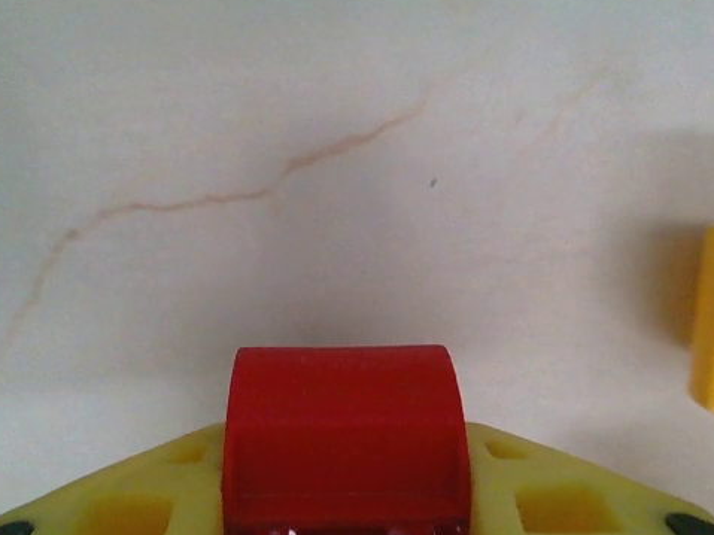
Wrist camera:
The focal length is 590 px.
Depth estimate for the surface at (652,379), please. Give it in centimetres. 12.4
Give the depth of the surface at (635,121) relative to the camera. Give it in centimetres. 11.5
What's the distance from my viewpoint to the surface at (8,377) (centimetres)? 11.4
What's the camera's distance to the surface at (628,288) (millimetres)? 121
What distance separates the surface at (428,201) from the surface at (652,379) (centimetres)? 6.0
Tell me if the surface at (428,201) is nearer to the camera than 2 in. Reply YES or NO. NO
